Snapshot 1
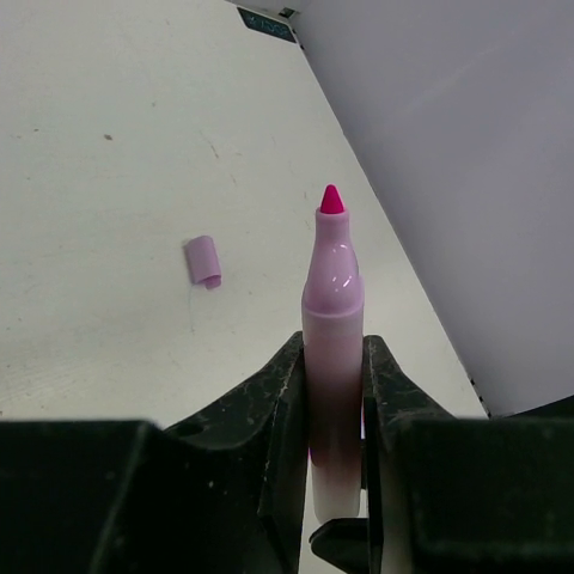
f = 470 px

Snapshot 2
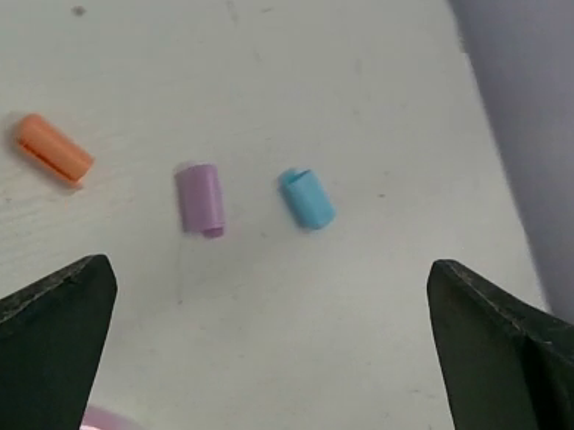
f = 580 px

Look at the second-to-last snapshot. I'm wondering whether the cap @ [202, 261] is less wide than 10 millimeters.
nope

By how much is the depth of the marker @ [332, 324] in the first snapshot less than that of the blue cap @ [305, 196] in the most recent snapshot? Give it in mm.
299 millimeters

